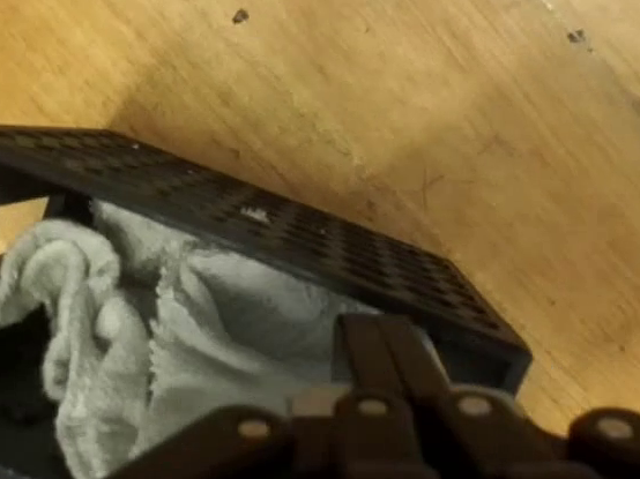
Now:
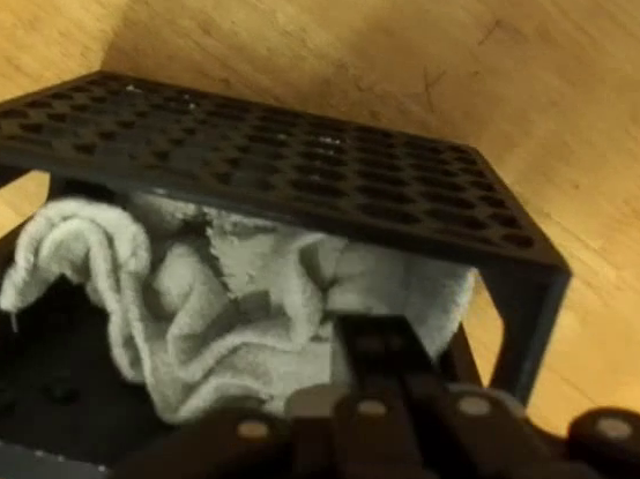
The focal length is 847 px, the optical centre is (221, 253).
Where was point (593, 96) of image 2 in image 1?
[577, 218]
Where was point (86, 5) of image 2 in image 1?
[115, 59]
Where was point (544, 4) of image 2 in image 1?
[541, 126]
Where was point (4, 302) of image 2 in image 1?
out of view
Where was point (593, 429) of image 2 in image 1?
on the gripper
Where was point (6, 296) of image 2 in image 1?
out of view
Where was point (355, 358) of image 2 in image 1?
on the gripper
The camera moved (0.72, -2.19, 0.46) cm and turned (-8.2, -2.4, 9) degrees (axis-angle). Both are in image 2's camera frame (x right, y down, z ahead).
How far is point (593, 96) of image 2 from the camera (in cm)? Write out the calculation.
Match in image 1: (577, 218)
Lens distortion: small
Corrected for the turn = (577, 218) rotated by (8.2, 2.4, -9) degrees = (608, 33)
Shift in y = 33 - 96 = -63 px
Pixels from centre = 33 - 253 = -220 px
Depth = (focal length * move down - pixels from centre * move ahead) / shift = (847 * (-2.19) - (-220) * 0.46) / (-63) = (-1854.93 - (-101.2)) / (-63) = -1753.73 / (-63) = 27.8 cm
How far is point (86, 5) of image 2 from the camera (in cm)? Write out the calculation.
Match in image 1: (115, 59)
Lens distortion: small
Corrected for the turn = (115, 59) rotated by (8.2, 2.4, -9) degrees = (107, -55)
Shift in y = -55 - 5 = -60 px
Pixels from centre = -55 - 253 = -308 px
Depth = (focal length * move down - pixels from centre * move ahead) / shift = (847 * (-2.19) - (-308) * 0.46) / (-60) = (-1854.93 - (-141.68)) / (-60) = -1713.25 / (-60) = 28.6 cm
